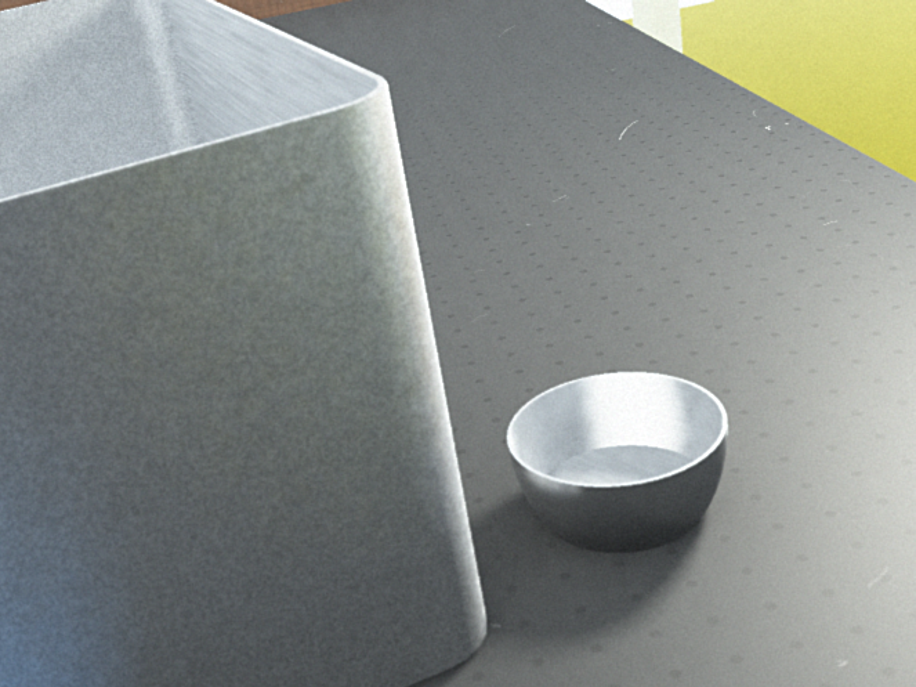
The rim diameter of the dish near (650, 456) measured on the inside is 7.0 cm.
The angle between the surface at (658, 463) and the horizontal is 0°.
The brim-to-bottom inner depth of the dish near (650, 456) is 2.7 cm.
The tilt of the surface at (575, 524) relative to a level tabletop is 74°.
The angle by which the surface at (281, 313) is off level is 90°.
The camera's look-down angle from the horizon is 26°.
